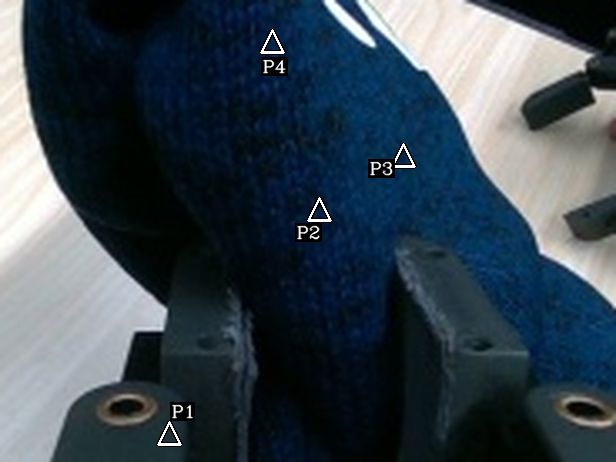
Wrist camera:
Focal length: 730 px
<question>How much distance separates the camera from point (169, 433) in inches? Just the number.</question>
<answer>2.6</answer>
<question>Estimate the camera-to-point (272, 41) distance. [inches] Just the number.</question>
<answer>3.3</answer>
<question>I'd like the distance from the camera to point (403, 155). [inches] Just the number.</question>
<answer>4.8</answer>
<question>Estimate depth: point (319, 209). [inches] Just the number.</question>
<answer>3.4</answer>
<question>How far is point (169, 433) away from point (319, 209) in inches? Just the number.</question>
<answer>1.3</answer>
